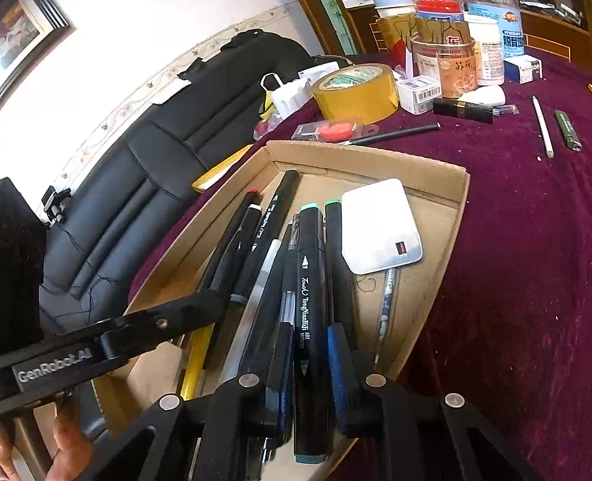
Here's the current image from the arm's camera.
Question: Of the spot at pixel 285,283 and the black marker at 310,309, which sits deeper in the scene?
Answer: the spot at pixel 285,283

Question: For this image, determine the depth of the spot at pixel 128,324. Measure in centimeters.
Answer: 8.4cm

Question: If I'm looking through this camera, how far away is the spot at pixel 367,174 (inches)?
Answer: 8.2in

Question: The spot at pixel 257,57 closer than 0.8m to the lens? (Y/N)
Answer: N

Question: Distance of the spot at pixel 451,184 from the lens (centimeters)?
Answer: 15.7cm

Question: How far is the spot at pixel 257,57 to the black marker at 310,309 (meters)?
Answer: 1.350m

